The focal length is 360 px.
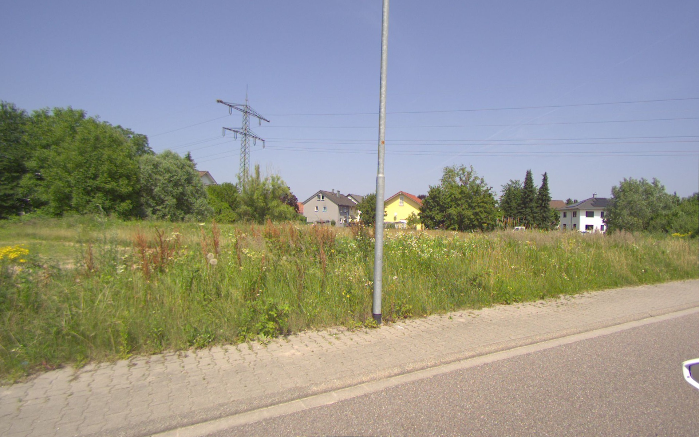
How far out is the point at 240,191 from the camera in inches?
2444

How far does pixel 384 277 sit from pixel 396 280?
0.65ft

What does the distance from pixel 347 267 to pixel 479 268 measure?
282 cm

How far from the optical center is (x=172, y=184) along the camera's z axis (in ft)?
131

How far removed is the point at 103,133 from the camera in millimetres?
33492

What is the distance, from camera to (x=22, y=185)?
105 feet

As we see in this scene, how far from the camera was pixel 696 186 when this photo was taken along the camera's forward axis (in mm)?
61994

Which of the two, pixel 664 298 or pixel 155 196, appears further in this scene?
pixel 155 196

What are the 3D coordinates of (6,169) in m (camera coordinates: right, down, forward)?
(-32.48, -4.71, 33.71)

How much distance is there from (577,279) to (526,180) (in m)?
75.0

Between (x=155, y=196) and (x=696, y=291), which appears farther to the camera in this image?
(x=155, y=196)

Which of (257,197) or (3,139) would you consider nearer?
(3,139)

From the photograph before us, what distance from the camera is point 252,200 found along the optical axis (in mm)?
60017

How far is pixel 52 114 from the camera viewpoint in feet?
125

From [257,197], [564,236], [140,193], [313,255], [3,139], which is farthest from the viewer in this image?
[257,197]

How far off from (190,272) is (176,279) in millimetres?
252

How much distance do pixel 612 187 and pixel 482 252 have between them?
5479cm

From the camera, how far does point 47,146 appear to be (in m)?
33.2

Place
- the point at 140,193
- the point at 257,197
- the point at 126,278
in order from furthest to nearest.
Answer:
the point at 257,197 > the point at 140,193 > the point at 126,278

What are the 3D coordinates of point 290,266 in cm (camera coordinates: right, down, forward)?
(-95, 67, 552)

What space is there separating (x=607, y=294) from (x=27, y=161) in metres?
43.6

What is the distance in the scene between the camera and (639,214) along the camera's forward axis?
156 ft

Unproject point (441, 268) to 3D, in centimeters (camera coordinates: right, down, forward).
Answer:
(166, 85, 665)
